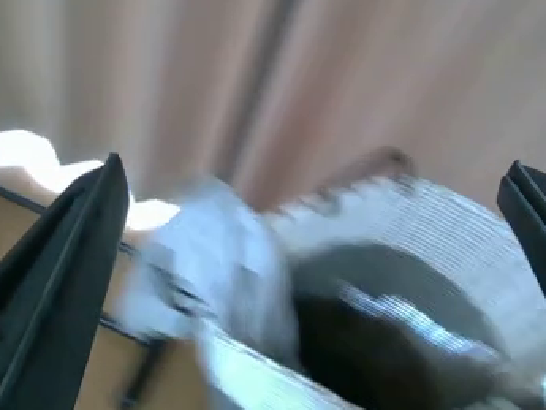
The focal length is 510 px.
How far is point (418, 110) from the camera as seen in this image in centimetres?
86.1

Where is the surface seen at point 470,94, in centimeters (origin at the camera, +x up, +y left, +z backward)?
(17.7, -31.6, -81.7)

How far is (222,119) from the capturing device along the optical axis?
0.95 m

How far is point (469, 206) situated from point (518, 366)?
250 millimetres

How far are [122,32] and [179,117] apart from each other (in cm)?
19.1

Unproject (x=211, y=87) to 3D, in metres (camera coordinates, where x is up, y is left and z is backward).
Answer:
(0.205, 0.108, -0.904)

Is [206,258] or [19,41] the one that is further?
[19,41]

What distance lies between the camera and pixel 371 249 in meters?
0.86

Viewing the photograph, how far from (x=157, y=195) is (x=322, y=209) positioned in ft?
1.76

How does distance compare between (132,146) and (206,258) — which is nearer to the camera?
(206,258)

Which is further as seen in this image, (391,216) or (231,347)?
(391,216)

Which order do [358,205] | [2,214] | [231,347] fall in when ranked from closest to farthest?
[231,347] < [358,205] < [2,214]

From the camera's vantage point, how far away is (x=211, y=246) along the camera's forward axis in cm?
51.5

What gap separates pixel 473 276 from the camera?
824 mm

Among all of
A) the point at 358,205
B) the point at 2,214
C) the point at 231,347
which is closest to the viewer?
the point at 231,347

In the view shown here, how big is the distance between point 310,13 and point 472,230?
41.3 cm

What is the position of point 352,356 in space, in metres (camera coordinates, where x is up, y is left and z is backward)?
(-0.278, -0.145, -0.942)

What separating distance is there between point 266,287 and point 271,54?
42.6 centimetres

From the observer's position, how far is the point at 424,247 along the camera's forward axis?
0.83m

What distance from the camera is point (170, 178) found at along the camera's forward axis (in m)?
1.10

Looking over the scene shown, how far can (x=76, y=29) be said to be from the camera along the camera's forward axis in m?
0.86

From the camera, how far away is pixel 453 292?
2.831ft

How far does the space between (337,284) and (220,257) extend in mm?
458
